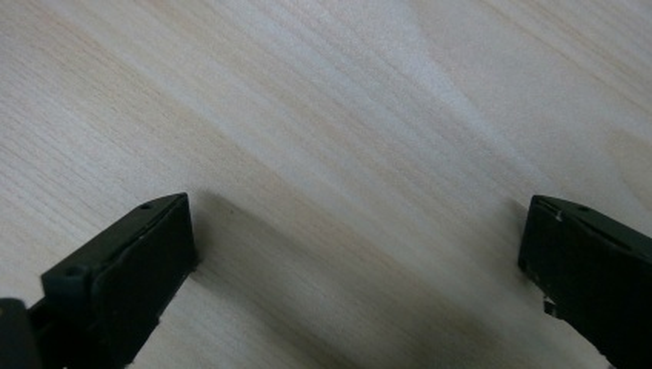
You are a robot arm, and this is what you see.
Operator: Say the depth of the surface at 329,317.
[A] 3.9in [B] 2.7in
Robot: A
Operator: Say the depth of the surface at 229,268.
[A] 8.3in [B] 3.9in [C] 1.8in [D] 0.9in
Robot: B
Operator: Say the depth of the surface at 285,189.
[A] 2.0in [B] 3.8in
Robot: B
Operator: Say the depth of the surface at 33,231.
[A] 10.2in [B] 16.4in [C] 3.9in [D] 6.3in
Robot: C
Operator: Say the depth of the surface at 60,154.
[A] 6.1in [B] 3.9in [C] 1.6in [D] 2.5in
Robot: B
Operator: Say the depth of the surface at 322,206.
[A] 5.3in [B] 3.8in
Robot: B
